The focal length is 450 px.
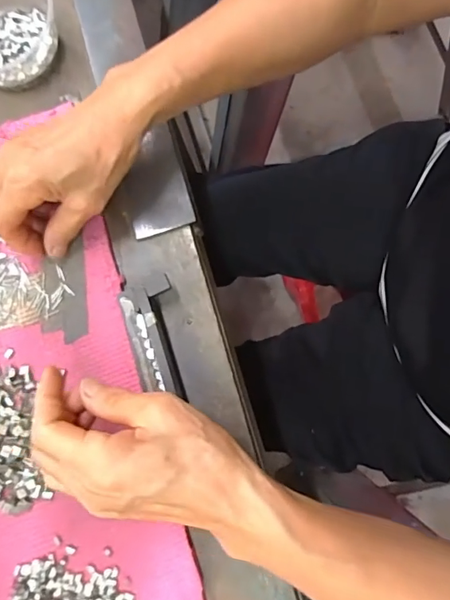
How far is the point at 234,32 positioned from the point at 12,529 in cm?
37.1

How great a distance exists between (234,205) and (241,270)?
4.00 inches

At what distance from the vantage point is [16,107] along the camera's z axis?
0.376m

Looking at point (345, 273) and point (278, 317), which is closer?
point (345, 273)

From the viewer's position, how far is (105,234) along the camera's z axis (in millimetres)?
353

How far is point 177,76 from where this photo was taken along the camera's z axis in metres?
0.282

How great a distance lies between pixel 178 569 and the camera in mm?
329

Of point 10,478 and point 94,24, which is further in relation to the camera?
point 94,24

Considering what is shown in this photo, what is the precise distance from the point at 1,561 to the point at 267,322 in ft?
2.401

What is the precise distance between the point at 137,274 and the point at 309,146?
32.45 inches

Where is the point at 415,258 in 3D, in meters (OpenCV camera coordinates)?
(0.181, -0.042, 0.411)

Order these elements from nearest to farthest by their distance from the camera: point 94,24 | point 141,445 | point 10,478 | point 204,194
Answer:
point 141,445, point 10,478, point 94,24, point 204,194

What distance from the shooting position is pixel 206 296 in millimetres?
352

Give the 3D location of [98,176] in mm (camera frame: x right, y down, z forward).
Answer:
(-82, -83, 290)

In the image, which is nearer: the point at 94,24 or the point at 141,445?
the point at 141,445

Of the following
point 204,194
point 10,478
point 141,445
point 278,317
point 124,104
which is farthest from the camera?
point 278,317

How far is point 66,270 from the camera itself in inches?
13.74

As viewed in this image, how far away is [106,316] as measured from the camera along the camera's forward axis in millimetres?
346

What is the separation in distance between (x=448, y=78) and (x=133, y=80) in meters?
0.756

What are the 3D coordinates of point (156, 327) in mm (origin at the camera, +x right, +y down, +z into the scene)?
(-47, 17, 325)

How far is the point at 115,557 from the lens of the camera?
331 mm

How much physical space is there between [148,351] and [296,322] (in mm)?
737

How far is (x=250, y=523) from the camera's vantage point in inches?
10.04
